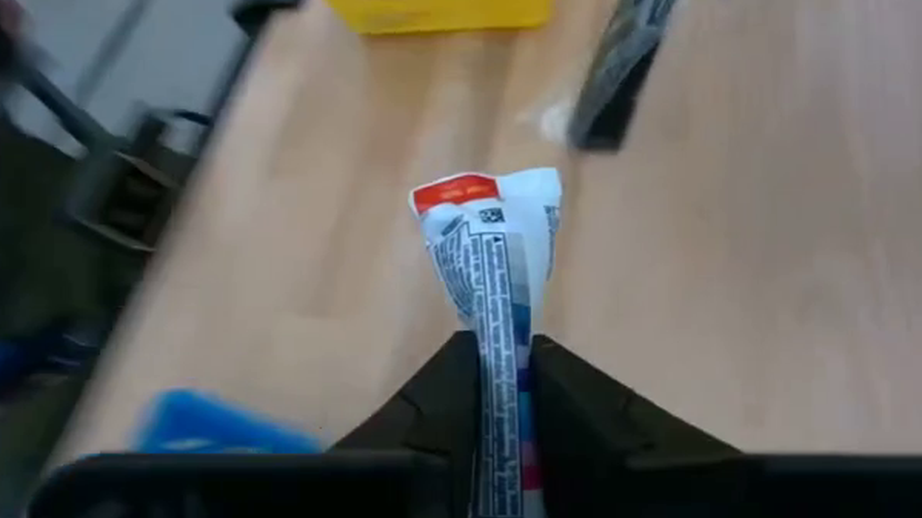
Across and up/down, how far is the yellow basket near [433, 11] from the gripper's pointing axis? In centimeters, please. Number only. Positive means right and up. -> [-2.0, 9.2]
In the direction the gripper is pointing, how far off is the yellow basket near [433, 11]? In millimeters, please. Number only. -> 221
